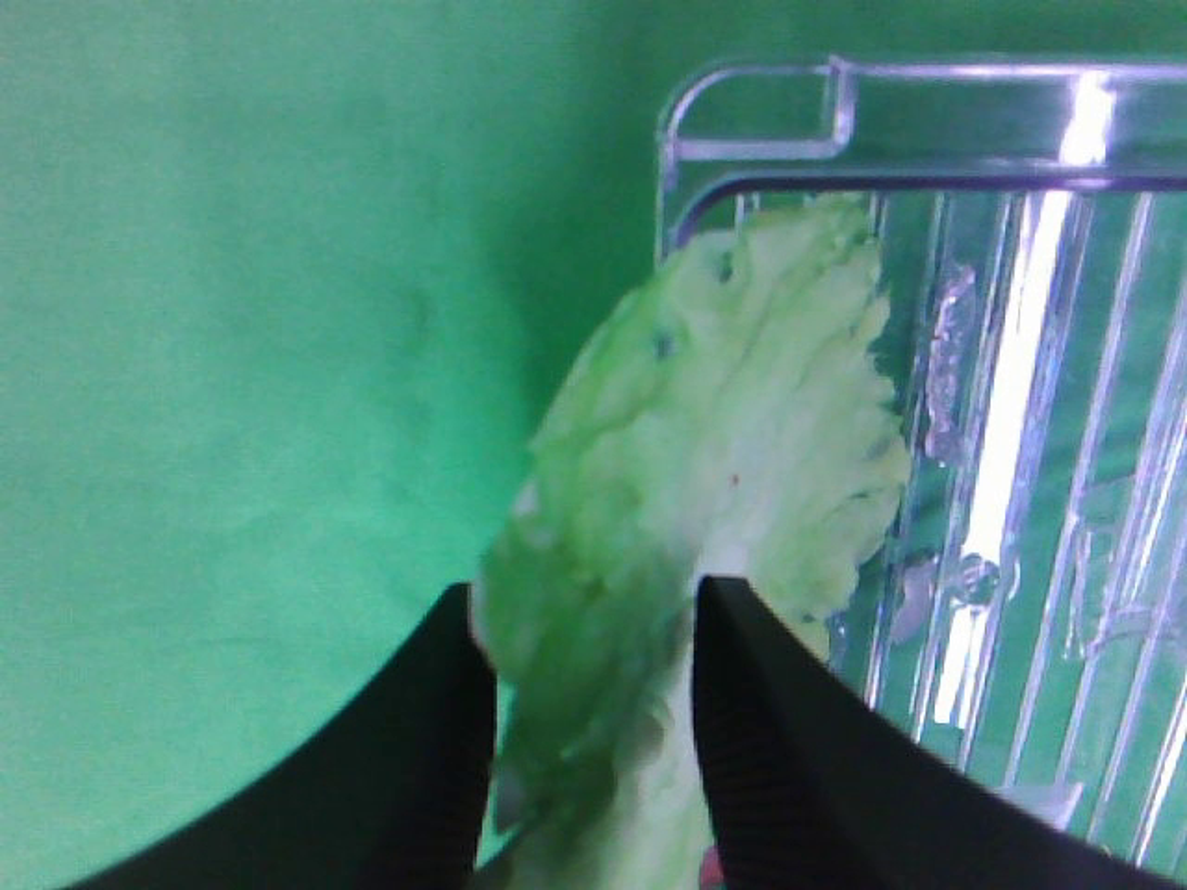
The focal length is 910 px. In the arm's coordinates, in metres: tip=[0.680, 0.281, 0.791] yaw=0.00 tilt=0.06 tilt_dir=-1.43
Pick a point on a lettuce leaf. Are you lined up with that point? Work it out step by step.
Lettuce leaf: at (724, 464)
Spot straight below the gripper: (589, 645)
Gap right in the image: about 0.017 m
Gap up in the image: about 0.022 m
Image right, in the arm's axes = (cos(yaw), sin(yaw)) = (cos(0.00), sin(0.00)) = (1.000, 0.000)
Image up, in the arm's axes = (-sin(yaw), cos(yaw)) = (0.000, 1.000)
Move = gap right * image right + gap up * image up = 0.017 * (1.000, 0.000) + 0.022 * (0.000, 1.000) = (0.017, 0.022) m
Target = tip + move = (0.680, 0.281) + (0.017, 0.022) = (0.697, 0.303) m
Length of the move = sqrt(0.017^2 + 0.022^2) = 0.028 m
Lined up (within 0.02 m)? 0.028 >= 0.02, so no
